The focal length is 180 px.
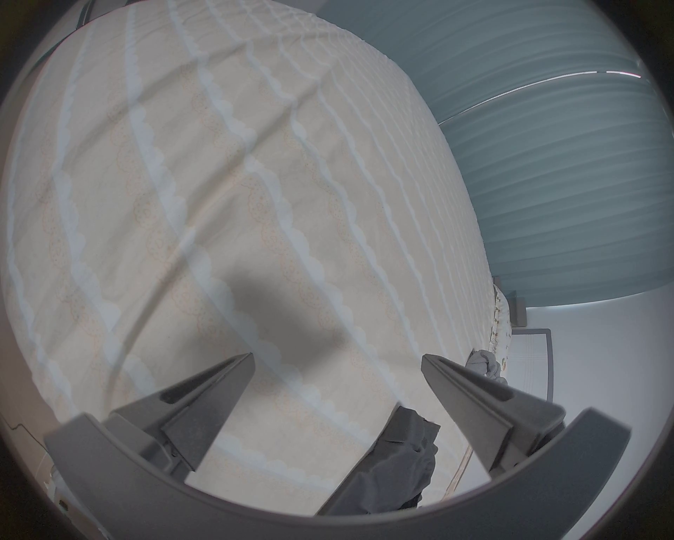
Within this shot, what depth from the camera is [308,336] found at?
150mm

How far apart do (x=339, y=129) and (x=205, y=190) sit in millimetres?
195

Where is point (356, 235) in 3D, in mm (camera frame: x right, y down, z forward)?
(23, -39, 203)

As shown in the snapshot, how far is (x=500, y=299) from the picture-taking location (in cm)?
99.0

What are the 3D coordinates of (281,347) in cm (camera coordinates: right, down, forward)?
(-4.4, 6.1, 13.4)

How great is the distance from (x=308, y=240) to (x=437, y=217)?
0.362m

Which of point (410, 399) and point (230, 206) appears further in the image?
point (410, 399)

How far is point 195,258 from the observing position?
0.335 feet

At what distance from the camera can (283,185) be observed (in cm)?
15.2

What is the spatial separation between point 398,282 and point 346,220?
0.379ft

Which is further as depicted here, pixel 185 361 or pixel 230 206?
pixel 230 206

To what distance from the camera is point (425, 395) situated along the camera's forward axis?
0.270m

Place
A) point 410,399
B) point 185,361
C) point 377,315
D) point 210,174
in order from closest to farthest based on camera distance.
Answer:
point 185,361, point 210,174, point 377,315, point 410,399

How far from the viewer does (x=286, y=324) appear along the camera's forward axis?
14.0 cm

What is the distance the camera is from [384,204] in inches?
9.78

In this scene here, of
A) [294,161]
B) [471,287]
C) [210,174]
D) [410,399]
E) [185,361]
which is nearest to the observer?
[185,361]

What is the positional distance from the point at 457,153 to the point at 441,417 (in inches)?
59.53

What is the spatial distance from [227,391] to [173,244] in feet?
0.313

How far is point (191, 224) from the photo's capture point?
10.2 cm

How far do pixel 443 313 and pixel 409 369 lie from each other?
0.165 meters

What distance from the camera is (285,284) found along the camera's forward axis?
5.67 inches

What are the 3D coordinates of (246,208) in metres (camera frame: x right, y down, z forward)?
(-0.070, -0.048, 0.129)

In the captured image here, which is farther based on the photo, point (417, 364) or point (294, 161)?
point (417, 364)
